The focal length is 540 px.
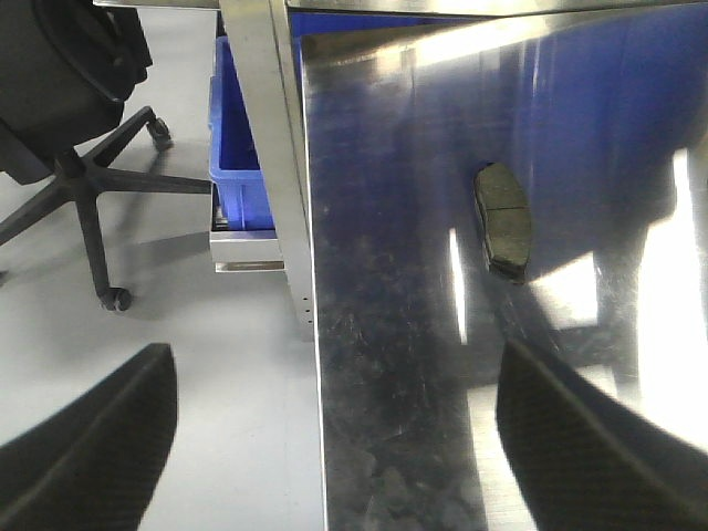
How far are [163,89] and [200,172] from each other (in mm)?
386

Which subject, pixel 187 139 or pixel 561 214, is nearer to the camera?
pixel 561 214

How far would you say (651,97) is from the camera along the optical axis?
20.32 inches

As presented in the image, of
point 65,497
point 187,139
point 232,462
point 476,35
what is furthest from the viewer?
point 187,139

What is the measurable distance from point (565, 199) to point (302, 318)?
0.74 meters

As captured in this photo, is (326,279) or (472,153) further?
(472,153)

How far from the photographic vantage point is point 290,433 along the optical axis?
1.13m

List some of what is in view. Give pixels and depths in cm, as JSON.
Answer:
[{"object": "office chair", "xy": [55, 66], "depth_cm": 95.1}]

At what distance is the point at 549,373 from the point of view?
105mm

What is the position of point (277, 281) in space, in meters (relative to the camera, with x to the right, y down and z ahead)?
(-0.152, 0.100, 1.335)

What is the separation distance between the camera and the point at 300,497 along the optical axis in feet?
3.47

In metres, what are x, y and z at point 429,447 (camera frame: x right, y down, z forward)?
(0.055, 0.126, 0.333)

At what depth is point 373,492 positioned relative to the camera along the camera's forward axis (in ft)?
1.05

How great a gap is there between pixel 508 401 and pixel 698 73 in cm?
56.9

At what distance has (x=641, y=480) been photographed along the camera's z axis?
0.226ft

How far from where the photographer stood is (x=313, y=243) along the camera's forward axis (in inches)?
16.99

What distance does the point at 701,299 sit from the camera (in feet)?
1.27

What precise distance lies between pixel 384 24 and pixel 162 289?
947mm
